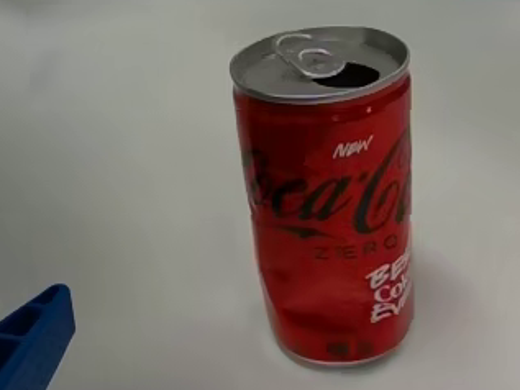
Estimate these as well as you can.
A grasp on the can requires a jaw opening of about 49 millimeters.
The camera's distance to the can comes out to 180 millimeters.
The maximum extent of the can is roughly 109 millimeters.
